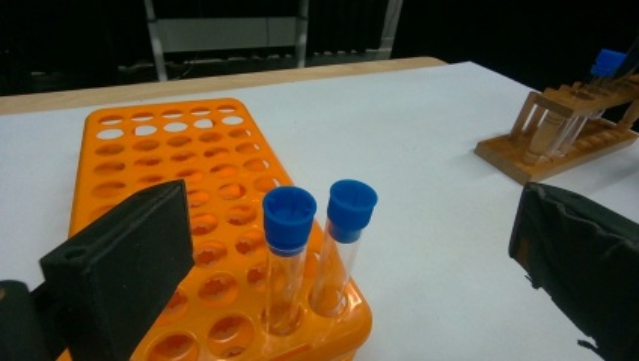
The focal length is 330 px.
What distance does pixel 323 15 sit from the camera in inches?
90.09

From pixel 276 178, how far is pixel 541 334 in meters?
0.196

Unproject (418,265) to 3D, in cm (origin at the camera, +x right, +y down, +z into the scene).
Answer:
(7.1, 6.1, 23.7)

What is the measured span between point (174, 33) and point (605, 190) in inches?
68.24

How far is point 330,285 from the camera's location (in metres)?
0.141

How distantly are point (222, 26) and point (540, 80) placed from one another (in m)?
1.414

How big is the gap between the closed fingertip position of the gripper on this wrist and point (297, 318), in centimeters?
6.2

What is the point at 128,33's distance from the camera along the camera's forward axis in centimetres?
180.3

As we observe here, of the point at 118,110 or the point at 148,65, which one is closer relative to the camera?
the point at 118,110

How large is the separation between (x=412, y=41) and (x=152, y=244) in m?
1.621

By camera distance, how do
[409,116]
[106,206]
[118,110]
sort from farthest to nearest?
[409,116]
[118,110]
[106,206]

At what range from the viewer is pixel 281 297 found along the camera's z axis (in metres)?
0.125

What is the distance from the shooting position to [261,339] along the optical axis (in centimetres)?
13.6

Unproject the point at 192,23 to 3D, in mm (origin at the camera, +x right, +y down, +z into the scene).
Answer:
(-616, -764, 1569)

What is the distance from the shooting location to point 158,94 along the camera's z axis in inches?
17.29

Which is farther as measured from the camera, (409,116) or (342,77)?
(342,77)

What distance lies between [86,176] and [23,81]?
1.861m

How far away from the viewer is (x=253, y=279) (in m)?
0.161

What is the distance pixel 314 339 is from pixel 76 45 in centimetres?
182.5

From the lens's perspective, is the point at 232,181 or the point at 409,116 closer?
the point at 232,181

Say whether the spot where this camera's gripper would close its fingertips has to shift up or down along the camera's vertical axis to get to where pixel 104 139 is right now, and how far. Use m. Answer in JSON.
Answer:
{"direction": "up", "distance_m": 0.038}

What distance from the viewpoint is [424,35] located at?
4.620 feet

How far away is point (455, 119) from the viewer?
0.439 meters

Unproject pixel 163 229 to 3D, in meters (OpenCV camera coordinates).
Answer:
(-0.036, 0.011, 0.075)

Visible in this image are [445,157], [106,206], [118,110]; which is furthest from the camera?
[445,157]

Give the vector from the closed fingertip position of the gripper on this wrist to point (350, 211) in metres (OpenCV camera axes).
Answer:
(0.001, 0.003, -0.004)

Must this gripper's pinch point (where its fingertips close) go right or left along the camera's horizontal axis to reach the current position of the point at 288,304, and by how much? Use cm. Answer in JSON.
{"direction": "left", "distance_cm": 2.2}
